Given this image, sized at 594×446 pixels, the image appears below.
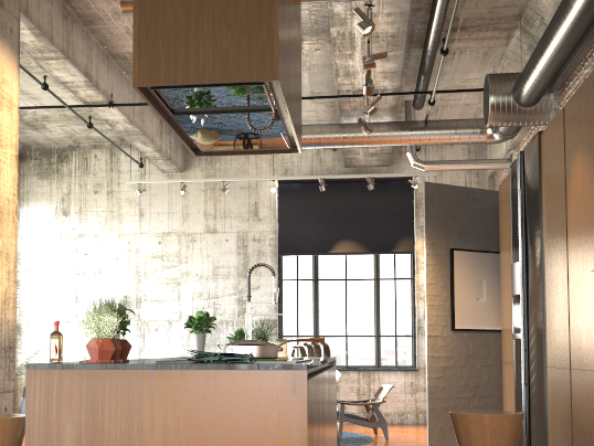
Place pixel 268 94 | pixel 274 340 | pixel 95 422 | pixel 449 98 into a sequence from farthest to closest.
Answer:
pixel 274 340
pixel 449 98
pixel 268 94
pixel 95 422

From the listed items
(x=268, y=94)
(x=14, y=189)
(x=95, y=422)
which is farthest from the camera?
(x=14, y=189)

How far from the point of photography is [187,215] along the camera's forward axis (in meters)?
18.3

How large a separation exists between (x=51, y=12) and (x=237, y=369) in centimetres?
753

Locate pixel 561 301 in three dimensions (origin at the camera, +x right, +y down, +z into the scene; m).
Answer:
(1.86, 0.56, 7.08)

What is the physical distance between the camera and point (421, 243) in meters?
18.0

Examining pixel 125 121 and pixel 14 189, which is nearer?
pixel 14 189

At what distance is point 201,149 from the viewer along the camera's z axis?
5.90 metres

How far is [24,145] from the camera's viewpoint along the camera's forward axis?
61.1ft

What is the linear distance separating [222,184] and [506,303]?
9377mm

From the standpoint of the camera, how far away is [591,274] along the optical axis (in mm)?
6170

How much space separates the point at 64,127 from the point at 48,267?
2.87 metres

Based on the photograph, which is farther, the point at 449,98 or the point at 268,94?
the point at 449,98

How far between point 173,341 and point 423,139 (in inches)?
263

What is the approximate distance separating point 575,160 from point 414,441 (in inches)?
331

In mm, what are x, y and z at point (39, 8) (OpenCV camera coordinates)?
(-2712, -2258, 10254)

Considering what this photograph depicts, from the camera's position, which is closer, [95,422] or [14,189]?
[95,422]

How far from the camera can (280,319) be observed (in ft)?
59.2

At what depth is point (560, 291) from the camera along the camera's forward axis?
7119 mm

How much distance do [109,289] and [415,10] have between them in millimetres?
8975

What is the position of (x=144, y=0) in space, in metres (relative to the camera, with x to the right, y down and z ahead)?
(-0.70, -1.01, 4.47)

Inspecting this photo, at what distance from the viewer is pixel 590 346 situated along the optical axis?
620cm

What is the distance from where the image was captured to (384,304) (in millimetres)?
17978
